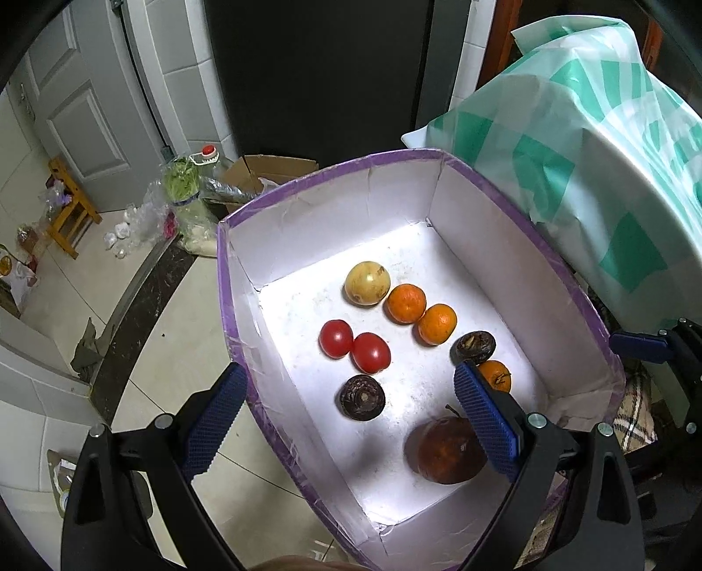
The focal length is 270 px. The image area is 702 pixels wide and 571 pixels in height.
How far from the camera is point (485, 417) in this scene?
0.246ft

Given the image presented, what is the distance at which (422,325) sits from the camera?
243mm

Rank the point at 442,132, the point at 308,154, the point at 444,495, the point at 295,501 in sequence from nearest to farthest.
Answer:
the point at 444,495, the point at 442,132, the point at 295,501, the point at 308,154

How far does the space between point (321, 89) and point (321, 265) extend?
504 millimetres

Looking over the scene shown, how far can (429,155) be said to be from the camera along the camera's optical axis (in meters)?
0.242

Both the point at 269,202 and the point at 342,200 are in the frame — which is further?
the point at 342,200

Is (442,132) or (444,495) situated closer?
(444,495)

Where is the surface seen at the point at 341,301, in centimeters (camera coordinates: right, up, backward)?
(-1.1, -1.0, -27.8)

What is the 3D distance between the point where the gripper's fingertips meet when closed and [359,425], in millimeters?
128

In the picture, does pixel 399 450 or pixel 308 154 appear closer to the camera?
pixel 399 450

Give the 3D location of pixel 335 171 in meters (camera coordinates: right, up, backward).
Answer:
(-0.014, 0.103, -0.215)

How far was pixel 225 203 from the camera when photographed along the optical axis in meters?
0.686

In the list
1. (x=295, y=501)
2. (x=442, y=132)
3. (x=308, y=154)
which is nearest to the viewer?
(x=442, y=132)

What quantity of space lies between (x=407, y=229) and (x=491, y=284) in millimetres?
122

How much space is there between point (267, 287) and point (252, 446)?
47.8cm

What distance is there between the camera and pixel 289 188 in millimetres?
202

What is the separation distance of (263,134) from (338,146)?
0.254m

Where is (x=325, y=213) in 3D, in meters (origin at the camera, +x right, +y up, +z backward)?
(-0.025, 0.075, -0.247)

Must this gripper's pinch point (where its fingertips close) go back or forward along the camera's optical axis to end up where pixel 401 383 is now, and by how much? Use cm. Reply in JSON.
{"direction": "forward", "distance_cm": 11.2}

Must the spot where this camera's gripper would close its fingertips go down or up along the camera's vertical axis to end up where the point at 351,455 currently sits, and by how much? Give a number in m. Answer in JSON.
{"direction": "down", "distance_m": 0.113}

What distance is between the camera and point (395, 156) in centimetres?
23.0

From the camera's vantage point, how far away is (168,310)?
736mm

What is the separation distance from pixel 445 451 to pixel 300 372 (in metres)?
0.149

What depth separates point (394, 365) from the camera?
25.0 centimetres

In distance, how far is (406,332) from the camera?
0.265m

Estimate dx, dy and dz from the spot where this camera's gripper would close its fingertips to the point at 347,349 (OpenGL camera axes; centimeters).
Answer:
(-0.4, -1.8, -11.6)

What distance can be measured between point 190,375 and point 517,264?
31.62 inches
